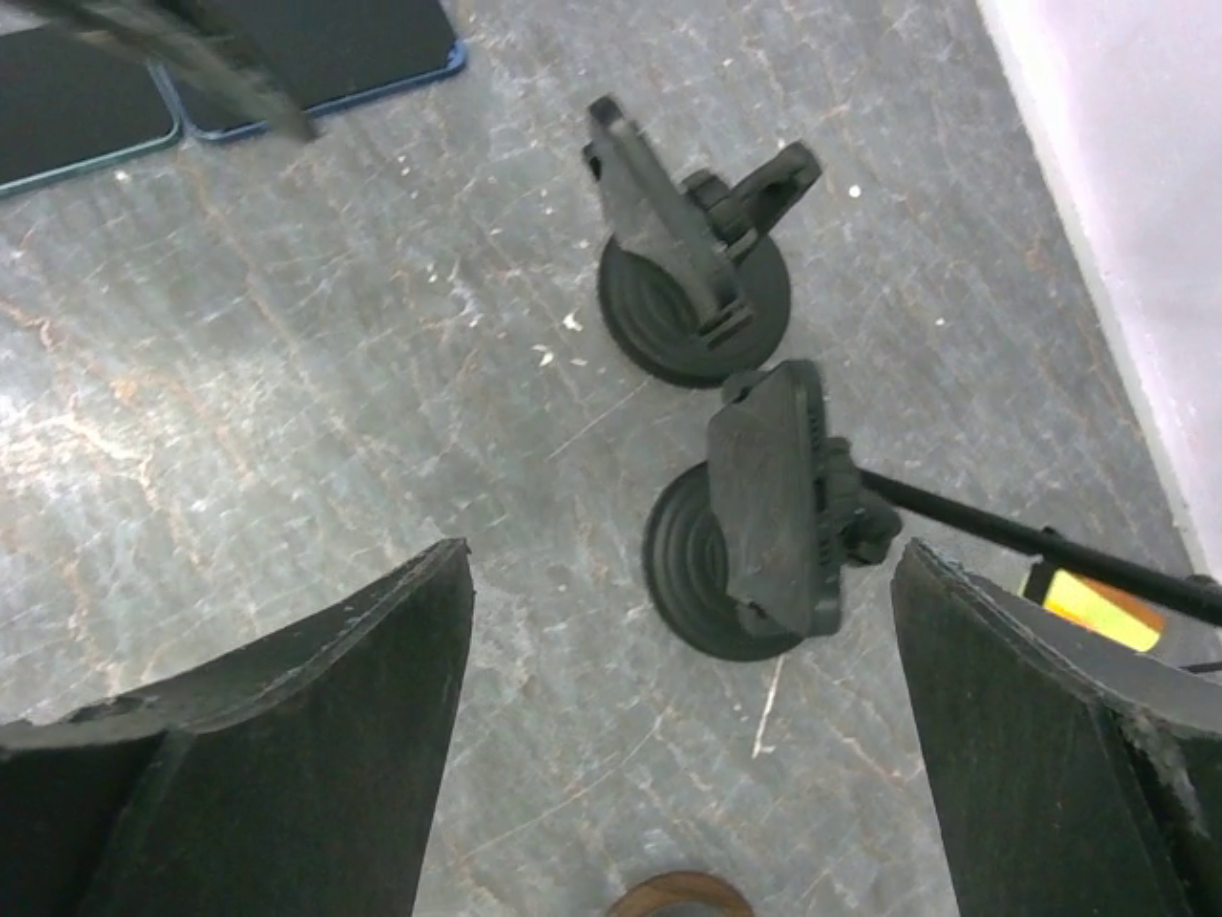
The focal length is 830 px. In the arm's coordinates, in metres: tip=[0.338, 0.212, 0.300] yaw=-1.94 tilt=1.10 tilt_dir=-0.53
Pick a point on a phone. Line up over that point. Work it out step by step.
Phone: at (20, 109)
Going straight down, the gripper lands at: (518, 593)
Gap right in the image: about -0.241 m
Gap up in the image: about 0.222 m
Image right, in the arm's axes = (cos(yaw), sin(yaw)) = (cos(-1.94), sin(-1.94)) = (-0.361, -0.933)
Image up, in the arm's axes = (-sin(yaw), cos(yaw)) = (0.933, -0.361)
Move = gap right * image right + gap up * image up = -0.241 * (-0.361, -0.933) + 0.222 * (0.933, -0.361) = (0.294, 0.145) m
Goal = tip + move = (0.338, 0.212) + (0.294, 0.145) = (0.632, 0.357) m
Distance to move = sqrt(0.294^2 + 0.145^2) = 0.328 m
Lined up already (within 0.02 m)? 0.328 >= 0.02, so no
